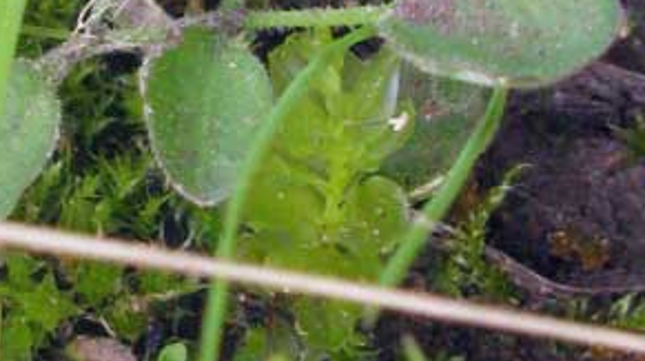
Question: The thin green stem @ <242, 193> or the spot at pixel <519, 191>: which one is nearer the camera?
a. the thin green stem @ <242, 193>
b. the spot at pixel <519, 191>
Answer: a

Question: Determine whether the blade of grass @ <3, 16> is located at a distance greater than 4.3 cm from the camera.
a. Yes
b. No
Answer: a

Question: camera to the plant stem @ <444, 193> distance pls
a. 22.2 cm
b. 2.6 cm
c. 10.9 cm
d. 5.3 cm
Answer: c

Question: Where along the depth axis is the spot at pixel <517, 193>, counting from the camera?
a. 24.6 cm
b. 92.8 cm
c. 12.7 cm
d. 47.8 cm
Answer: c

